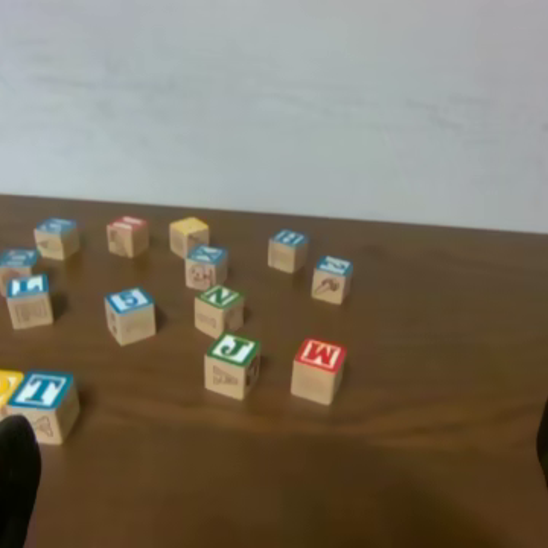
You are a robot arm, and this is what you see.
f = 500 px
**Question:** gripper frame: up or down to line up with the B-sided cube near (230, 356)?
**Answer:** Down

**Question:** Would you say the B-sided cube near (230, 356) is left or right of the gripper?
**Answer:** Left

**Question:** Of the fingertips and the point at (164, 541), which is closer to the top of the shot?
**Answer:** The fingertips

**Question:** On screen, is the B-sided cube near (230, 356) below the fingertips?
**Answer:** No

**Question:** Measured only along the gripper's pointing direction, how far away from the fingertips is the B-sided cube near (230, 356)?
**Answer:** 209 millimeters

